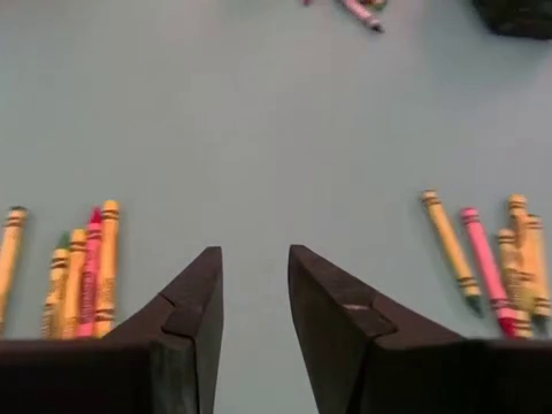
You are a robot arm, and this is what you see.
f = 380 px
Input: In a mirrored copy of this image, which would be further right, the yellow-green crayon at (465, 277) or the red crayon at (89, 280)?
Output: the red crayon
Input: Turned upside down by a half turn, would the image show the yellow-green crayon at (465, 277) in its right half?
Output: no
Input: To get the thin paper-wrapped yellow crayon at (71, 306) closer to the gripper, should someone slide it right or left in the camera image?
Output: right
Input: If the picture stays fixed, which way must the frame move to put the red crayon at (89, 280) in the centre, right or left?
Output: left
